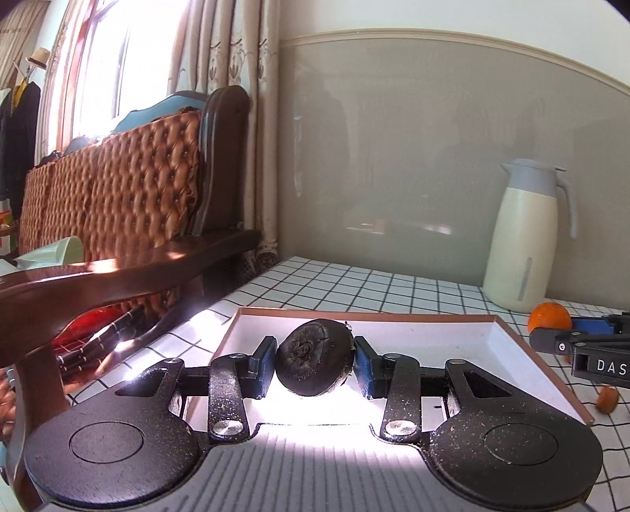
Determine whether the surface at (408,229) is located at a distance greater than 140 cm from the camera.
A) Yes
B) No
B
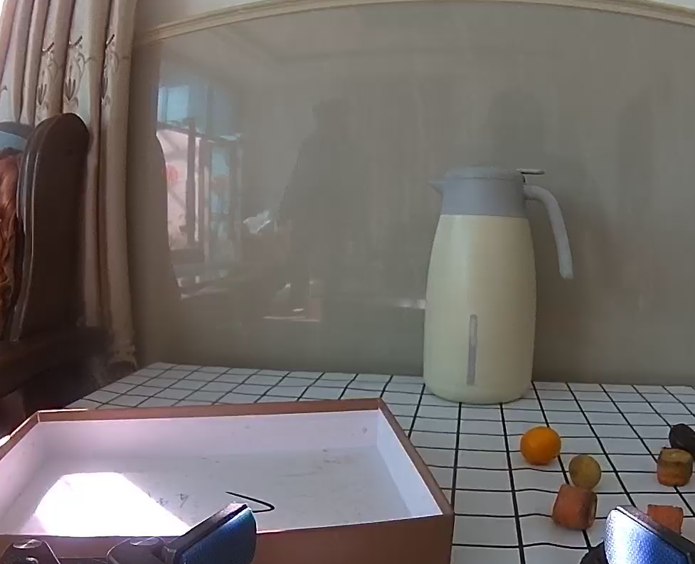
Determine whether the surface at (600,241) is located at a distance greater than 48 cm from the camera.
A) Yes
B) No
A
